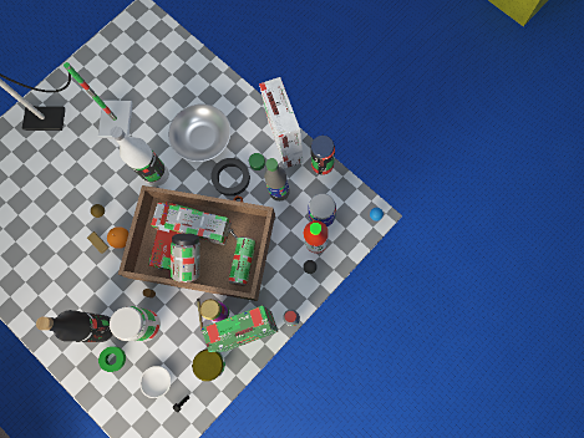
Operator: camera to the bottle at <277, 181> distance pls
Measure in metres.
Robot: 1.33
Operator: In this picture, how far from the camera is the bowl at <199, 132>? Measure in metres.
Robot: 1.55
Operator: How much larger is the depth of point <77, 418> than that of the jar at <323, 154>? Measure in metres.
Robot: 0.59
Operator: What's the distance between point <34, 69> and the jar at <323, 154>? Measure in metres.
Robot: 1.68
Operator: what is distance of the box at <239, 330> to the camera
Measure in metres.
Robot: 1.18
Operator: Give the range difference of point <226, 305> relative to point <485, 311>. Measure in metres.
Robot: -0.56
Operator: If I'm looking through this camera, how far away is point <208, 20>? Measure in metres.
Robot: 2.37
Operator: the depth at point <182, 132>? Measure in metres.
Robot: 1.55
